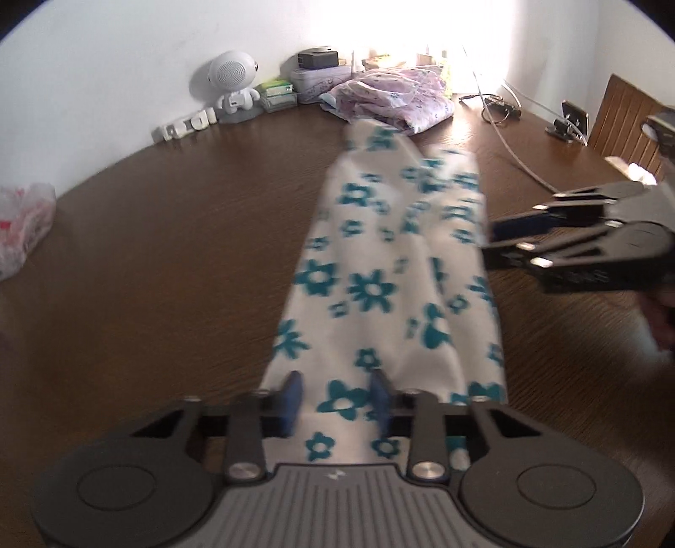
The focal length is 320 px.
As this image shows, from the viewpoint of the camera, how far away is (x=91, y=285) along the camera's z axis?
0.243 metres

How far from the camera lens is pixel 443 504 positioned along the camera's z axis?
0.047 m

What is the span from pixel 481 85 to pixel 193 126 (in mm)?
624

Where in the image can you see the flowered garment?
(392, 270)

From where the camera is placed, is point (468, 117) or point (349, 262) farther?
point (468, 117)

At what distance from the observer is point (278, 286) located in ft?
0.747

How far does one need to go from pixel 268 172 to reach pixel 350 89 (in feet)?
0.557

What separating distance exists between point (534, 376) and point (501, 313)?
52mm

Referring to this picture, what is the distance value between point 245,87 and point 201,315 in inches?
17.64

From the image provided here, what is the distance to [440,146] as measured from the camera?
35.9 centimetres

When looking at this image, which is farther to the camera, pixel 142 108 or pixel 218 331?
pixel 142 108

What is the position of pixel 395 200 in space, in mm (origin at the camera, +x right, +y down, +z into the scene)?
(44, -79, 228)

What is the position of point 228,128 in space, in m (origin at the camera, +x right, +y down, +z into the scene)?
(-0.185, -0.293, 0.441)

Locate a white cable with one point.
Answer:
[521,164]

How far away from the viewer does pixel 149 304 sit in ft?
0.733

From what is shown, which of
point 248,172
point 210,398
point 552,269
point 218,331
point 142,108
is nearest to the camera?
point 552,269

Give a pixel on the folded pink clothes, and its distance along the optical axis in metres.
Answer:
[392, 99], 0.326 metres

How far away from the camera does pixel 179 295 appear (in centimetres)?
22.8

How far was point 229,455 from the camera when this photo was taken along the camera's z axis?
0.206 feet

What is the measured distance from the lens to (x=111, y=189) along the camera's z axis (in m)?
0.365
